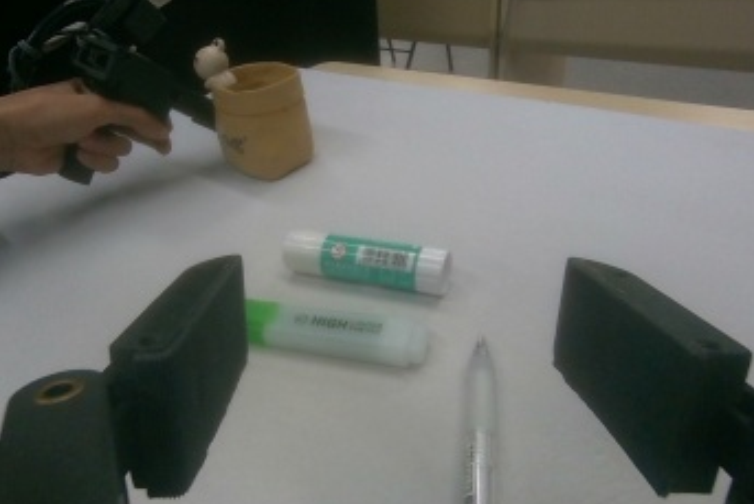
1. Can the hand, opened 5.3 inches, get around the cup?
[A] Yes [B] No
[A]
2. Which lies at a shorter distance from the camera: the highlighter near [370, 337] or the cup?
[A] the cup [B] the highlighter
[B]
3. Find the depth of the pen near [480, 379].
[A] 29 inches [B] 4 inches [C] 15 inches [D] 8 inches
[D]
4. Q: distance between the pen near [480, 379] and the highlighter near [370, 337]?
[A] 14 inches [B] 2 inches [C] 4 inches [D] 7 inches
[B]
